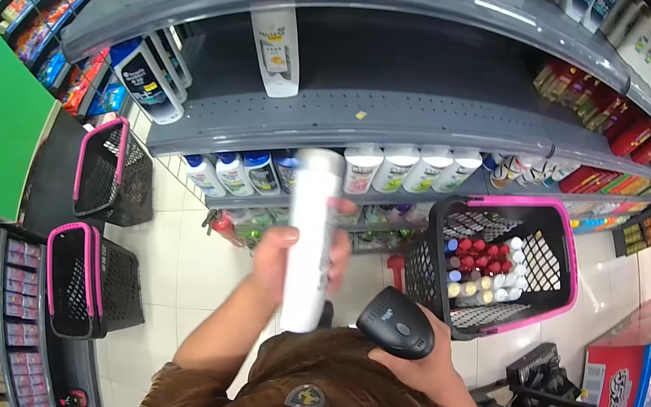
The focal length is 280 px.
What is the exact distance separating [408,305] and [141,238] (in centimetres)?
173.1

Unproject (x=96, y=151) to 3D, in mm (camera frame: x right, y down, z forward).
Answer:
(-1385, -335, 1225)

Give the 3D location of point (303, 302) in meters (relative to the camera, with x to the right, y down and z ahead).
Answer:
(-0.025, 0.113, 0.300)

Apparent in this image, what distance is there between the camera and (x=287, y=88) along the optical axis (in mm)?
454

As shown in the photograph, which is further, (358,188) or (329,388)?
(358,188)

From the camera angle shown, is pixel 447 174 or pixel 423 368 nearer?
pixel 423 368

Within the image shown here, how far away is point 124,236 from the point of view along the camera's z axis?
142.6 centimetres

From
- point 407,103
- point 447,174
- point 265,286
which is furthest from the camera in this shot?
point 447,174

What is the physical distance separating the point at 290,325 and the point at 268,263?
0.08 meters

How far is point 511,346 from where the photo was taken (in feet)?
4.34

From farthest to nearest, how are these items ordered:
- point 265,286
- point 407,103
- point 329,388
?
point 407,103, point 265,286, point 329,388

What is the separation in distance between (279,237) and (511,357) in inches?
74.04

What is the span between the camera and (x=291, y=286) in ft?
1.00

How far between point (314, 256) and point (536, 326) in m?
1.99

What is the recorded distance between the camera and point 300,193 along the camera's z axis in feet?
1.01

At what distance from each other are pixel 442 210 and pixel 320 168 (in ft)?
1.49

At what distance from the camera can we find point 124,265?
1205 mm

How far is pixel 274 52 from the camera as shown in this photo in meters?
0.38

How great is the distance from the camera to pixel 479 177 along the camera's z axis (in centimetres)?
83.0

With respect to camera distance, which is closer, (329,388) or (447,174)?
(329,388)

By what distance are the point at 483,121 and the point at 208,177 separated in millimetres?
650

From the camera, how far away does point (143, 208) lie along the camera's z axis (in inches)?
56.23

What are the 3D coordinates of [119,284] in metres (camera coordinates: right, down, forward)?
(-1.086, 0.422, 1.113)
